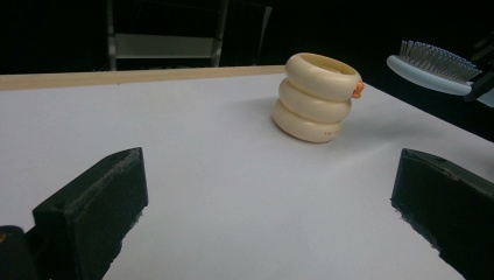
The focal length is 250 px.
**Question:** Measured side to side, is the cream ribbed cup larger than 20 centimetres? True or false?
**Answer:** False

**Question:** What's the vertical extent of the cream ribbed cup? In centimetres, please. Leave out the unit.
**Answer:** 10.0

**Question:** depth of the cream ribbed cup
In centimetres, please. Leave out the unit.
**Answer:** 30.9

